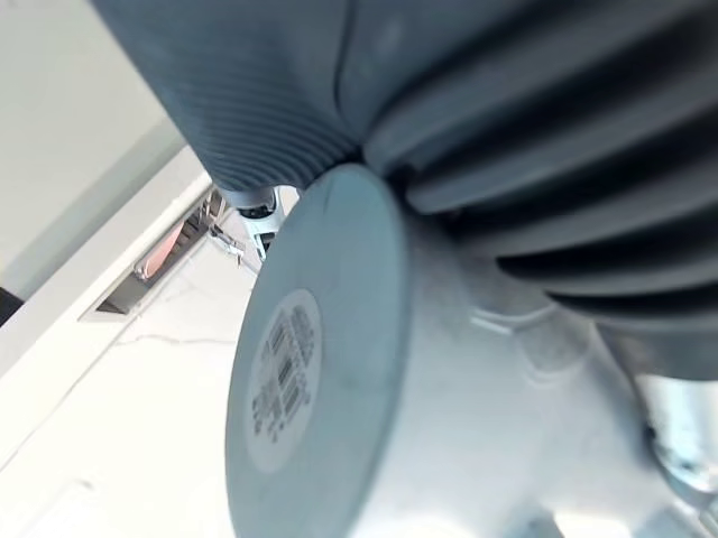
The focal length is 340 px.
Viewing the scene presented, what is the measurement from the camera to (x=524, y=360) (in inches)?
2.57

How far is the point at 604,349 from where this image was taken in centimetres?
7.1

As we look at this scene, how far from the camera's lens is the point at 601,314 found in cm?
6.2

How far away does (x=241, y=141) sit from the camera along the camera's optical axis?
0.254ft

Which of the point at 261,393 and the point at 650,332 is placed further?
the point at 261,393

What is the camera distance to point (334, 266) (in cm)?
7.4

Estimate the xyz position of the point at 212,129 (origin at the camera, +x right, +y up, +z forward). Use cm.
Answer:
(-3.4, 3.3, 7.5)

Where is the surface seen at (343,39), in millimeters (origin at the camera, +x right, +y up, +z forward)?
(-4, 39, 56)

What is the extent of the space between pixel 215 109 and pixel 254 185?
0.02 m

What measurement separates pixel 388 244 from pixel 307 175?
0.114 feet

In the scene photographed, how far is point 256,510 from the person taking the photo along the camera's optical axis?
7.3cm

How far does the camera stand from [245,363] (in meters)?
0.09

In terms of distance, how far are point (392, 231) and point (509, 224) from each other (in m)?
0.02

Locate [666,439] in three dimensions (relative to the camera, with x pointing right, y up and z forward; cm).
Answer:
(6.5, -3.5, 7.4)

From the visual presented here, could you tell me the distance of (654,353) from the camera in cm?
6.6

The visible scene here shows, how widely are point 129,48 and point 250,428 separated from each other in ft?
0.27

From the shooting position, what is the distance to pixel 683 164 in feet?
0.16

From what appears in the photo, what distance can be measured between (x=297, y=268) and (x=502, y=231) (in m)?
0.05

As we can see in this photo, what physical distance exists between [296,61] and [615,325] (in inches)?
2.95

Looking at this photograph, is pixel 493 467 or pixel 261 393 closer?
pixel 493 467
